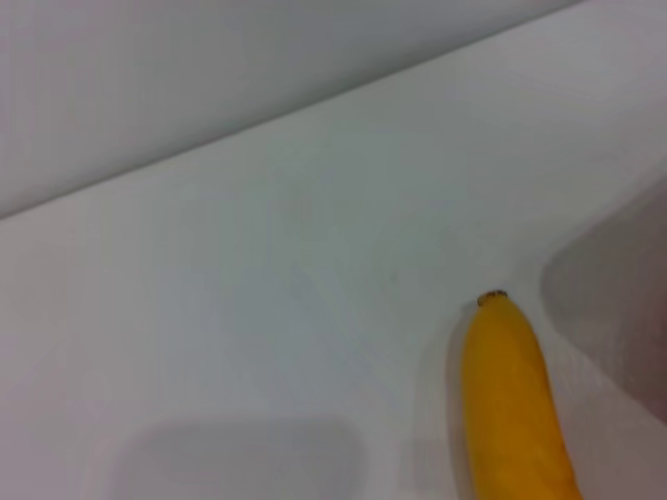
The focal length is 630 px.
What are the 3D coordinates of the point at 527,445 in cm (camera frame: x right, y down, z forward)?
(7.9, 7.6, 25.3)

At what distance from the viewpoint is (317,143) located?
404 millimetres

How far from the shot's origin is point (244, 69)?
400mm

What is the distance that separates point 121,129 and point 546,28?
311mm

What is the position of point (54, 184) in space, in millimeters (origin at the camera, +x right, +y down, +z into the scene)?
(-168, -42, 397)

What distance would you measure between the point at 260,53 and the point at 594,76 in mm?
228

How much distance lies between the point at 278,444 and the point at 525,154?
233 mm

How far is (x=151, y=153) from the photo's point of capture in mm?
415

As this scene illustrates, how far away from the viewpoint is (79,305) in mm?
336

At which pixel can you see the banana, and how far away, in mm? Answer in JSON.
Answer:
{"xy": [517, 401], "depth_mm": 264}

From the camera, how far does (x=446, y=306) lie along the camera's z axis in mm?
332

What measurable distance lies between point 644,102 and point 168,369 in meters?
0.345

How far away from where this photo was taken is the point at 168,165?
395 millimetres

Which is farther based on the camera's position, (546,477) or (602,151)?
(602,151)

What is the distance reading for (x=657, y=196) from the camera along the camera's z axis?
0.375m

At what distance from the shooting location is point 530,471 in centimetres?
24.7

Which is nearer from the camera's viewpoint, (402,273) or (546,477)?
(546,477)

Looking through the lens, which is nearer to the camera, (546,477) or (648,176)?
(546,477)
